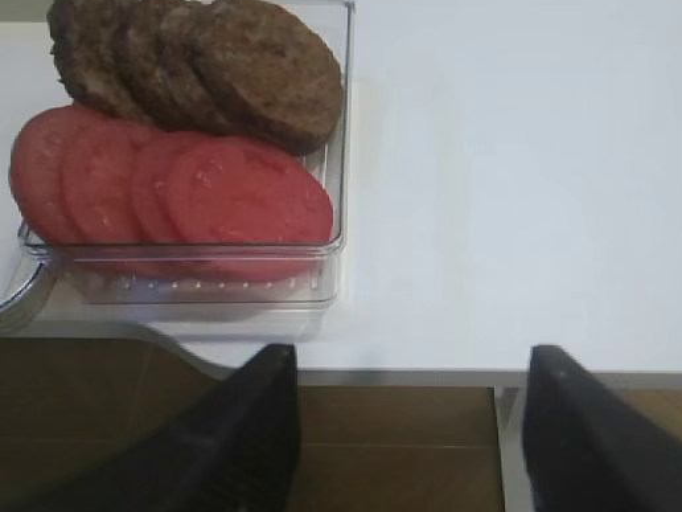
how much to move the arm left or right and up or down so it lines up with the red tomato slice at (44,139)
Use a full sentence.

The horizontal and vertical correction to target the red tomato slice at (44,139) is 15.7 cm left and 1.3 cm up.

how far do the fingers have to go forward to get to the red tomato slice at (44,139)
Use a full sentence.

Along where the gripper points, the separation between its tips and the red tomato slice at (44,139) is 17.3 cm.

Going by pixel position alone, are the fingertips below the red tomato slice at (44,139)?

Yes.

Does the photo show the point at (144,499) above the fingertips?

No.

